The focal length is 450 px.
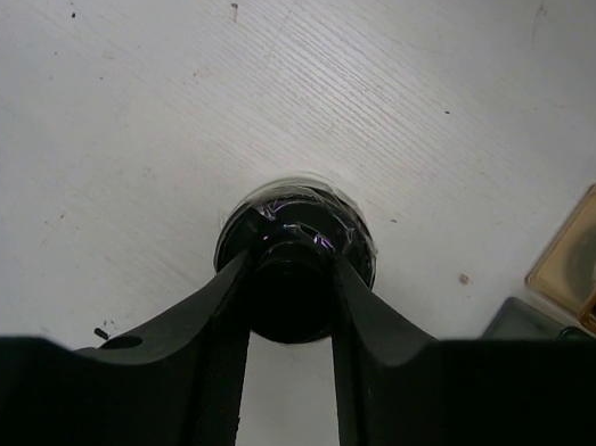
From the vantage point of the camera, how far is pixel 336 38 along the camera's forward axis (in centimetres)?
25.1

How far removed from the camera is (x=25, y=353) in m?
0.04

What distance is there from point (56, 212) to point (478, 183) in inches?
9.88

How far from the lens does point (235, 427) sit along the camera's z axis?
4.09 inches

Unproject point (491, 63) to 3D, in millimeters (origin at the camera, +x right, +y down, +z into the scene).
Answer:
(111, -92, 250)

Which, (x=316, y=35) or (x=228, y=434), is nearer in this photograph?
(x=228, y=434)

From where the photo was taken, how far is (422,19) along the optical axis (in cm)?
24.8

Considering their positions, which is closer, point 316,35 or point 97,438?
point 97,438

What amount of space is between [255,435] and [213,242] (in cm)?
12.5

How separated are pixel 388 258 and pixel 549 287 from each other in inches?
3.78

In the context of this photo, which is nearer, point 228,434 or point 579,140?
point 228,434

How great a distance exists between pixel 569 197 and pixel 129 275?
0.877 feet

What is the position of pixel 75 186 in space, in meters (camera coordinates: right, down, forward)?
(-0.132, -0.022, 0.267)

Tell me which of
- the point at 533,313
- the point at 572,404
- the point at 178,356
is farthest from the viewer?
the point at 533,313

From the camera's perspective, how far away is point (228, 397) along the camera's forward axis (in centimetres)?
9.5

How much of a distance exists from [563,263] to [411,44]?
155mm

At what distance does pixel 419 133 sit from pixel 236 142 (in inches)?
4.20

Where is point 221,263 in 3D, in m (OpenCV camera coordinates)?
(-0.027, 0.014, 0.158)

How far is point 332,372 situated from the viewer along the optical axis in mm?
277

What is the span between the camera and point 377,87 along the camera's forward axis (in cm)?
25.3

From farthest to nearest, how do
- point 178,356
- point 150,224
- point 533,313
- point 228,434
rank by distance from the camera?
1. point 150,224
2. point 533,313
3. point 228,434
4. point 178,356

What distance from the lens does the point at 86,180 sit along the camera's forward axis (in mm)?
266

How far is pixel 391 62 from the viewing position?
251 millimetres
